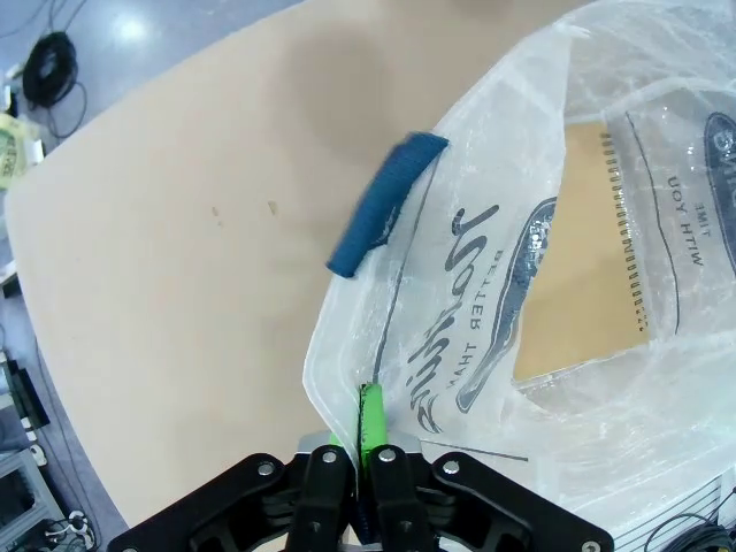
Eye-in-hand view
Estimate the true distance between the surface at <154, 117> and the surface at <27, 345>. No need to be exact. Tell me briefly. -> About 154 centimeters, straight-line.
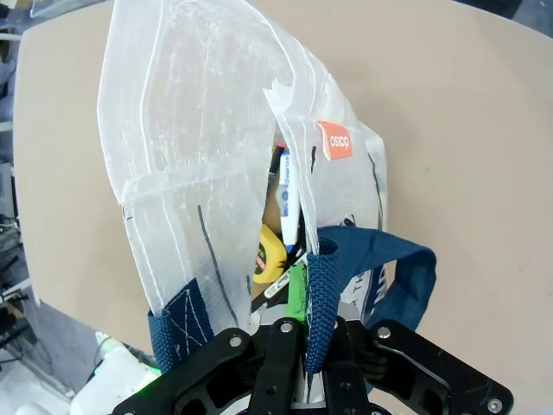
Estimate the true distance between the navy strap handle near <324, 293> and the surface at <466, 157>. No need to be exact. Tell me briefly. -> About 29 centimeters, straight-line.
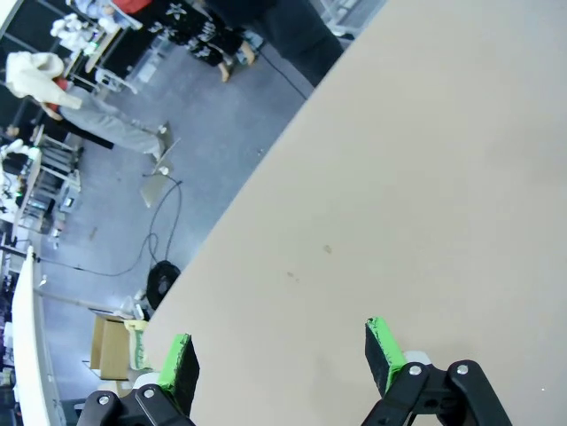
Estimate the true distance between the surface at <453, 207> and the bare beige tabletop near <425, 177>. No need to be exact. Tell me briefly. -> About 4 centimeters, straight-line.
